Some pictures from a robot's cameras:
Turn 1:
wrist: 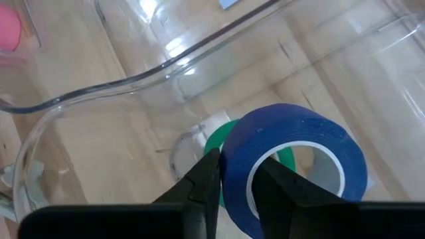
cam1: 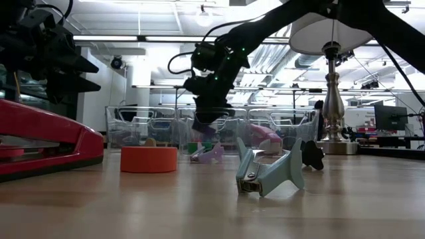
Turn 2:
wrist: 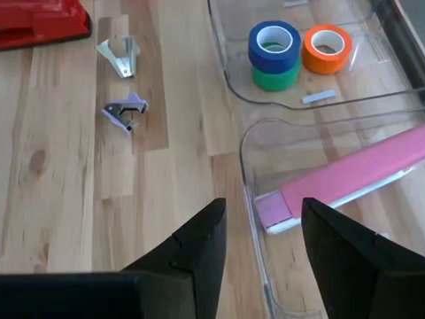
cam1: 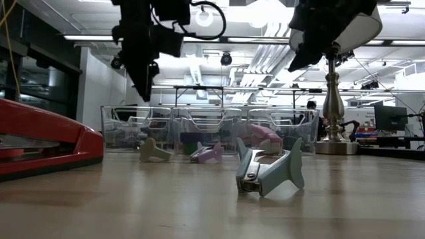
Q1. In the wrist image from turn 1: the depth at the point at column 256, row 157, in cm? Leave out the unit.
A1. 8.8

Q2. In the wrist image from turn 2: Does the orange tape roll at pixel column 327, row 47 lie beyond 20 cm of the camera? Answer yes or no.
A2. Yes

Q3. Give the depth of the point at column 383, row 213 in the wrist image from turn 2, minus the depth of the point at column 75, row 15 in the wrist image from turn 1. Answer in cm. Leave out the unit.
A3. 7.8

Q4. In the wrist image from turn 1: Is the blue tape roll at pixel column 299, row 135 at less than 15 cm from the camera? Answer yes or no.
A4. Yes

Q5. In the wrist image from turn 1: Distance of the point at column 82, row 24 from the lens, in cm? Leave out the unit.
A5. 20.9

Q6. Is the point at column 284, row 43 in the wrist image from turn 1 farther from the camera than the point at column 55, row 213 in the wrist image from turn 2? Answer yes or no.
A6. No

